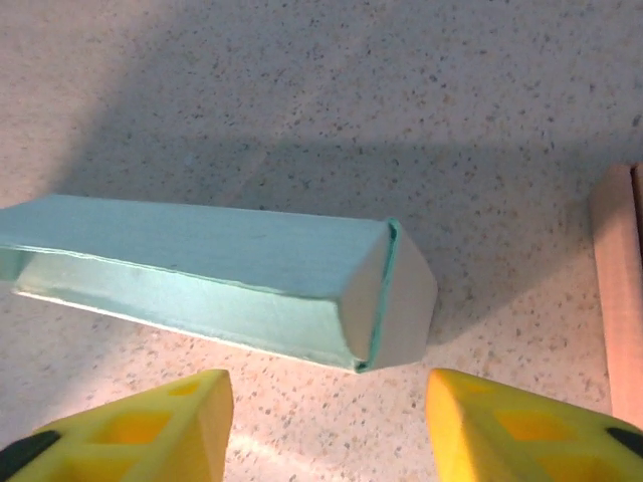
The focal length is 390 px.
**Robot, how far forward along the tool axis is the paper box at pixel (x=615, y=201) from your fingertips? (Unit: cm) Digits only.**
6.8

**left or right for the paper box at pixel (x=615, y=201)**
right

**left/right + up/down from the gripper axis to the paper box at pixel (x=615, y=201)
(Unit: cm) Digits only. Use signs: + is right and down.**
[10.6, -2.3]

